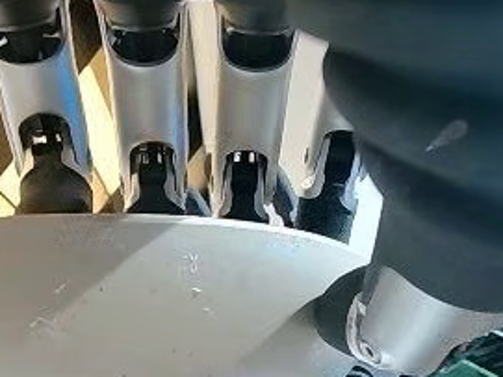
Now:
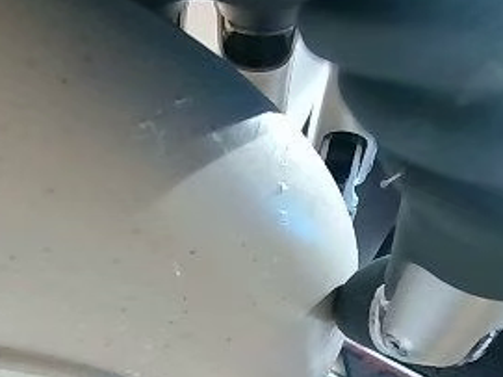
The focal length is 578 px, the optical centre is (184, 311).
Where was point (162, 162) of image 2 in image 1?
moved
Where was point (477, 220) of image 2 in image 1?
on the gripper
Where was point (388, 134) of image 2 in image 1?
on the gripper
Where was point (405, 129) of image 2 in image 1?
on the gripper
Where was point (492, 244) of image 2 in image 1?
on the gripper
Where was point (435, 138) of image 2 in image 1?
on the gripper
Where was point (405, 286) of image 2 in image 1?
on the gripper
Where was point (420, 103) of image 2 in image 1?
on the gripper
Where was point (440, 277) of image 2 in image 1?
on the gripper
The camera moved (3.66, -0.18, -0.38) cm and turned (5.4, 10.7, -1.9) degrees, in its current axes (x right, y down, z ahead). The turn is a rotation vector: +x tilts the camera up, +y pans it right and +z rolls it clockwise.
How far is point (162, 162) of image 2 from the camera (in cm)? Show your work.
Match in image 1: it moved, so can't triangulate
Depth ≈ 6.9 cm
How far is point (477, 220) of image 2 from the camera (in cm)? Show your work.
Match in image 1: it moves with the camera, so can't triangulate
Depth ≈ 7.2 cm
